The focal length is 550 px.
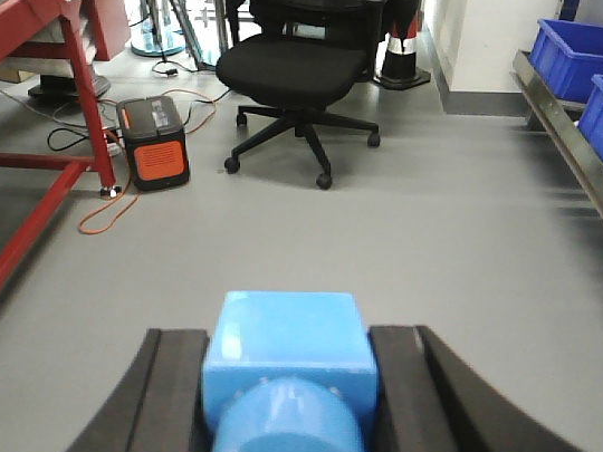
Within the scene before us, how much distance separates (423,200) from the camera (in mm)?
1985

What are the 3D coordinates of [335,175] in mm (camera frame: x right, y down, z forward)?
(128, -192, 2110)

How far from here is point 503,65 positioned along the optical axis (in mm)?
2297

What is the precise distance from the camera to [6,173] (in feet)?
6.989

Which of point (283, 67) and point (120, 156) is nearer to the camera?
point (283, 67)

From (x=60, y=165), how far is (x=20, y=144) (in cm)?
45.8

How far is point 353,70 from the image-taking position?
6.198 feet

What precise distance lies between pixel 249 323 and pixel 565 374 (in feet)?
5.020

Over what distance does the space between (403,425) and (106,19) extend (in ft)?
6.724

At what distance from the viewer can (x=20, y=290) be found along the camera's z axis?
1.652 m

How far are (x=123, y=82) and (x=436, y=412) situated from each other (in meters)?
2.912

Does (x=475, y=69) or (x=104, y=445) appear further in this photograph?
(x=475, y=69)

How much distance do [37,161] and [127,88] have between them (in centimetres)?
86.3

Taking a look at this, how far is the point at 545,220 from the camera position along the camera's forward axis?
189.5 centimetres

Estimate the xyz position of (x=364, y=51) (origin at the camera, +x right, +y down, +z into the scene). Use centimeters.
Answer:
(22.8, -63.6, 202.4)

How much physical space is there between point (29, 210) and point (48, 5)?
0.758 meters

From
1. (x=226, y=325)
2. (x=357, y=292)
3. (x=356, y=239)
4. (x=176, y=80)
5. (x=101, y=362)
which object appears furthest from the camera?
(x=176, y=80)

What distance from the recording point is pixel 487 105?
7.929 ft

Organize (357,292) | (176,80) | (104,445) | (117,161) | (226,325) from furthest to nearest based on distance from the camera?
(176,80) → (117,161) → (357,292) → (226,325) → (104,445)

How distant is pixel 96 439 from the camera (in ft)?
0.266

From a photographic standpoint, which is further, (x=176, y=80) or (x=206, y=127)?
(x=176, y=80)

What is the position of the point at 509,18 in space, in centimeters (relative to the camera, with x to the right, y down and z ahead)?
(80.1, -80.3, 217.0)

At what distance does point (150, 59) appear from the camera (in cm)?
296.3
